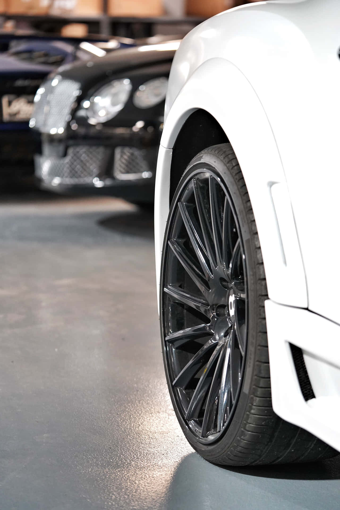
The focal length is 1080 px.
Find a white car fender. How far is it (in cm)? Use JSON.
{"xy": [253, 168], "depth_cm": 239.8}
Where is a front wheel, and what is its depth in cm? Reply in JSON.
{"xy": [221, 322], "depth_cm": 277.0}
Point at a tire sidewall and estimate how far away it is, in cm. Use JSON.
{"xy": [254, 303], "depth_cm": 244.4}
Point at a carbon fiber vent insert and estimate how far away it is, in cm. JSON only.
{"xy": [302, 373], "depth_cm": 236.8}
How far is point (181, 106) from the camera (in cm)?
283.4
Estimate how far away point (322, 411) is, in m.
2.318
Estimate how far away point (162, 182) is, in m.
3.033
